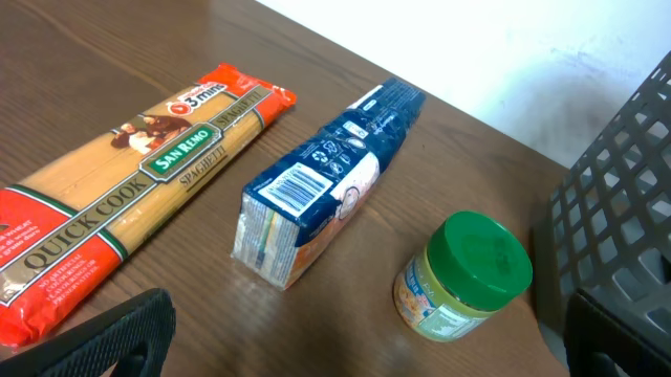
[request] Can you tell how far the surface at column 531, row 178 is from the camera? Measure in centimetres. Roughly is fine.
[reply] 50 centimetres
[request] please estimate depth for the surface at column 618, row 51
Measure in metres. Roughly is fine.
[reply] 0.45 metres
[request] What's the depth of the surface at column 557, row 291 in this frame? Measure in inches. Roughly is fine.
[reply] 12 inches
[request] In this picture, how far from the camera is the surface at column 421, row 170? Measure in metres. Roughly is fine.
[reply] 0.42 metres
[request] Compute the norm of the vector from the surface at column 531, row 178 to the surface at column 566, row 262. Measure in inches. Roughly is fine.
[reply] 9 inches
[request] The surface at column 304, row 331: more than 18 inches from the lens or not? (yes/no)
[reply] No
